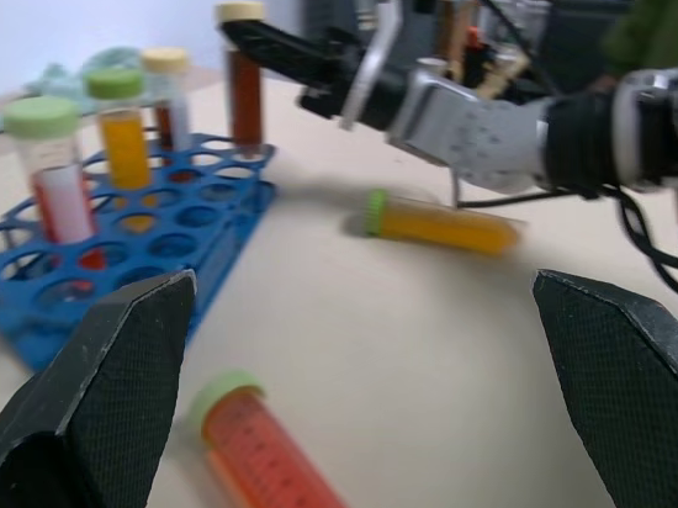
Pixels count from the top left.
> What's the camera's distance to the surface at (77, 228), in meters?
0.260 meters or so.
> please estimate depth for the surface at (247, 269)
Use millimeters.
The camera is 329 millimeters from the surface at (247, 269).
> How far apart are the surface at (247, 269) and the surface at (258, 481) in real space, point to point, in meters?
The distance is about 0.170 meters.
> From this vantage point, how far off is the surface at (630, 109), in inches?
The surface at (630, 109) sits about 10.2 inches away.
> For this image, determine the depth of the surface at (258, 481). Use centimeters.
Roughly 17.9 centimeters.
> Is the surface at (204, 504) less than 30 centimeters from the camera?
Yep
